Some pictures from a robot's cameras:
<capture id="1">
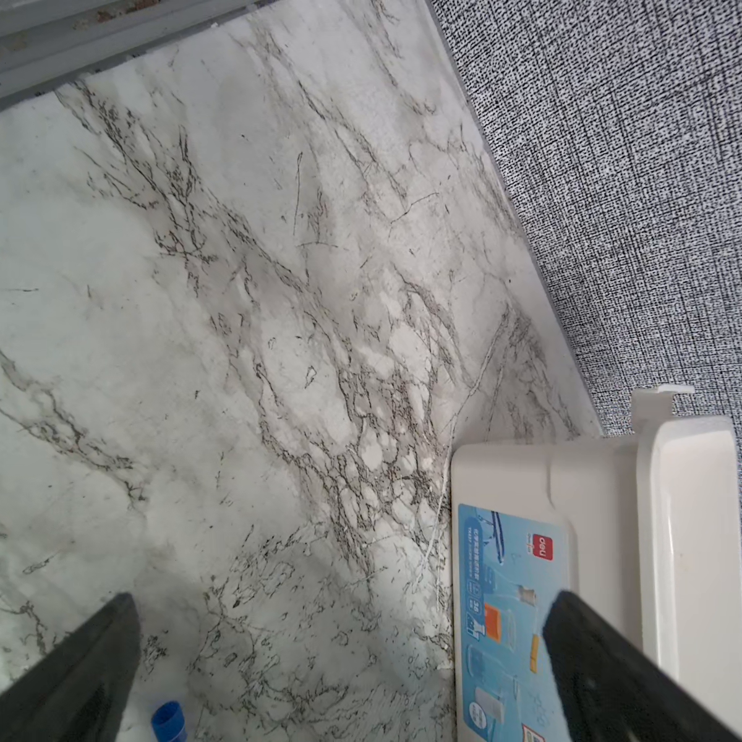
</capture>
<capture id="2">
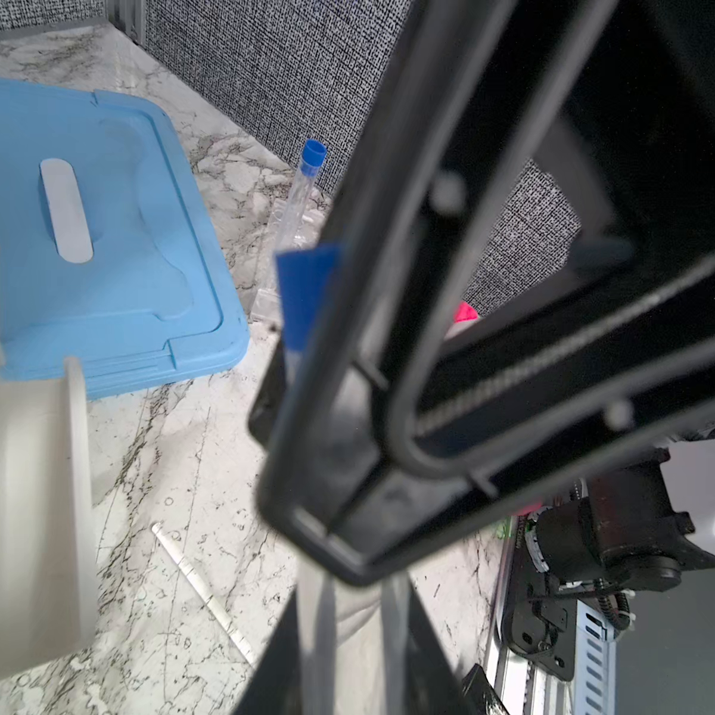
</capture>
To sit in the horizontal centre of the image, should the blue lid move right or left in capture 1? right
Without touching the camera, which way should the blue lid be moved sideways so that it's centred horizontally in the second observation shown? right
